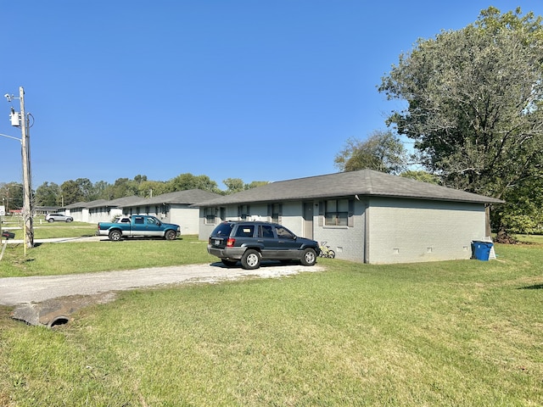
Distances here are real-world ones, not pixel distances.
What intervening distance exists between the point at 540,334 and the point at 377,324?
2.60m

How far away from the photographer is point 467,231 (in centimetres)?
1894

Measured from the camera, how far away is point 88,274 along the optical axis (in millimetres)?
11703

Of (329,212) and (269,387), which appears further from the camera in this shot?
(329,212)

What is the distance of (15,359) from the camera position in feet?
13.5

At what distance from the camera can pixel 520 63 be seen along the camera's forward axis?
2362 cm

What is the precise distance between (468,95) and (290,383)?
82.9 feet

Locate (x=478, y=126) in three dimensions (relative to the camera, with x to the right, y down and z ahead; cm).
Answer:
(1460, -540, 2584)

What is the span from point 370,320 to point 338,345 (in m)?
1.46

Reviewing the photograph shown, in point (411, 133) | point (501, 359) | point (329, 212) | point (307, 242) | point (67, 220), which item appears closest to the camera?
point (501, 359)

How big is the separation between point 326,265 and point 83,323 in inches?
388

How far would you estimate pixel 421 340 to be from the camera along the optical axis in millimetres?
5512

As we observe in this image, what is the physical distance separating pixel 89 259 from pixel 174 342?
12.3m

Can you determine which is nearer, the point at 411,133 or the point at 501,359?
the point at 501,359

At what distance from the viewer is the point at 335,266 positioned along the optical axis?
14.1 meters

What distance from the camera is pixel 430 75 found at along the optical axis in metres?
28.7

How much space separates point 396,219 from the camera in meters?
16.2

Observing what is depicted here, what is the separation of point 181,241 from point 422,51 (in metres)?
24.4

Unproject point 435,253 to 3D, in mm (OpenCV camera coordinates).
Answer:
(7802, 2359, 17453)

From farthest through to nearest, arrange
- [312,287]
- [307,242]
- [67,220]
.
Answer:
[67,220] → [307,242] → [312,287]

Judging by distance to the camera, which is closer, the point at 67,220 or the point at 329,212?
the point at 329,212

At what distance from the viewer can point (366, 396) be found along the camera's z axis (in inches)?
151

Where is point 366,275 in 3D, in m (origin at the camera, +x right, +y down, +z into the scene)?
(3.09, 2.32, 11.91)
